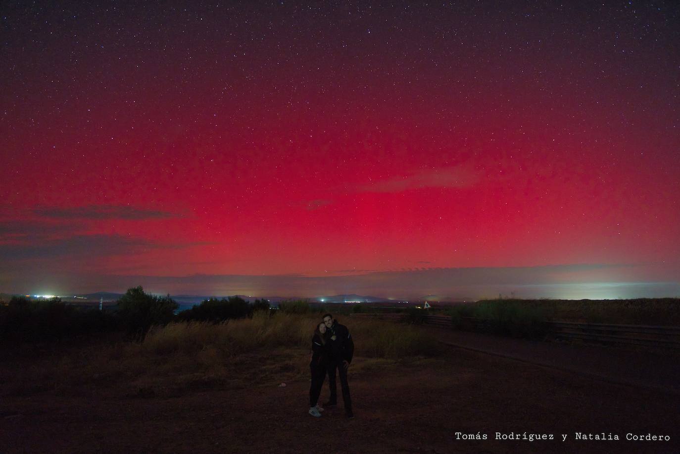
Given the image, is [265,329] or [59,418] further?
[265,329]

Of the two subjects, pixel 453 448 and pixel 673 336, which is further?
pixel 673 336

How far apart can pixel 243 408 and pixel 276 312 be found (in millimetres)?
19381

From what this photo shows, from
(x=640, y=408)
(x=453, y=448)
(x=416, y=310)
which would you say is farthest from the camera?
(x=416, y=310)

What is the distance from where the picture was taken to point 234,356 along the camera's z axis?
17297mm

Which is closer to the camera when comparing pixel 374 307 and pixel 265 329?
pixel 265 329

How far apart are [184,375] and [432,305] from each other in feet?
190

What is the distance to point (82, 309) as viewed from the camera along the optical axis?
27.9 meters

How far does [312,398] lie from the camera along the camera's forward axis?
8.52 meters

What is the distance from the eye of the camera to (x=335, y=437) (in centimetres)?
696

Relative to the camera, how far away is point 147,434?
24.1 ft

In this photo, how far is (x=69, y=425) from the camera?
7.93 m

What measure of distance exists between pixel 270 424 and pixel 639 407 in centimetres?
651

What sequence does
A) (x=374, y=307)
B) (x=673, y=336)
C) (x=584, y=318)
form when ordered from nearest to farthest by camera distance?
(x=673, y=336)
(x=584, y=318)
(x=374, y=307)

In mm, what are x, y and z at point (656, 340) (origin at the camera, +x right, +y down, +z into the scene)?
(10755, 3860, 15883)

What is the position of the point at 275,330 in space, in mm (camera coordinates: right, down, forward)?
(-2915, 4679, 21094)

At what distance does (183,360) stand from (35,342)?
1013cm

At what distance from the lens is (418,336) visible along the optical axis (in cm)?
1750

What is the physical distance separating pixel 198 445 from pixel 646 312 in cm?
3448

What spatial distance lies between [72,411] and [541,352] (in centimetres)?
1435

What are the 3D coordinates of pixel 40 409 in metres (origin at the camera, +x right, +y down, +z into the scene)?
(-5.92, 3.61, 9.25)

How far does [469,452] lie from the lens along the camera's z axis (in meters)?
6.10

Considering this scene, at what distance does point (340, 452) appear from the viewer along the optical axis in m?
6.26
